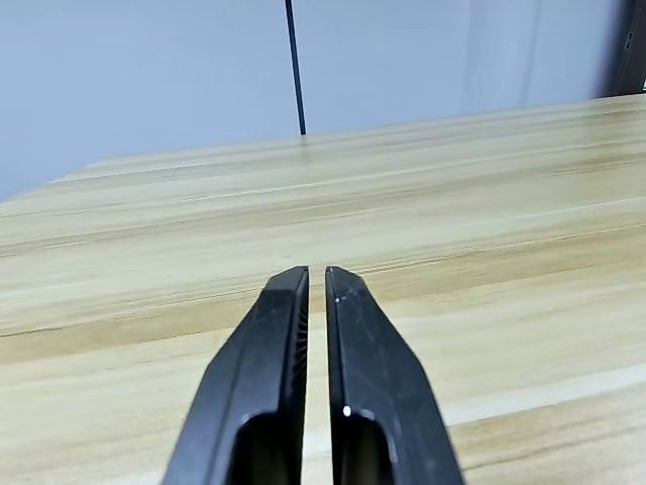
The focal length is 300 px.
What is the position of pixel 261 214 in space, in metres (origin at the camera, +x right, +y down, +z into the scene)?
(-0.072, -0.050, 0.341)

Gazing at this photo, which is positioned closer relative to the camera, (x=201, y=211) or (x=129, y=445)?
(x=129, y=445)

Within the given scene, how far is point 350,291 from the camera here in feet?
0.249

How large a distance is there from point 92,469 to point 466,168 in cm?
47.1

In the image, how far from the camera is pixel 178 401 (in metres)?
0.145

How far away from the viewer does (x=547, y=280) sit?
0.198m

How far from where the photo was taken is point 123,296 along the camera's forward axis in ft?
0.736

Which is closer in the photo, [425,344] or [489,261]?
[425,344]

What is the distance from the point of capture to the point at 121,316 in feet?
0.671

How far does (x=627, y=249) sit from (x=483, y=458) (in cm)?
21.3

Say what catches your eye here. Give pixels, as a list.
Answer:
- wall [152, 71]

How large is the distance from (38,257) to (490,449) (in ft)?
1.287

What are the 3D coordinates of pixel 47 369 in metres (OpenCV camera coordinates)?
(-0.156, 0.061, 0.170)

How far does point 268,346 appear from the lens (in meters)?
0.062

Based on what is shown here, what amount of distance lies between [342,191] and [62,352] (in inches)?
11.97

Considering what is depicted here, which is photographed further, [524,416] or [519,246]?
[519,246]

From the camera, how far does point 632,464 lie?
0.103 m

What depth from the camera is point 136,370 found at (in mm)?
165
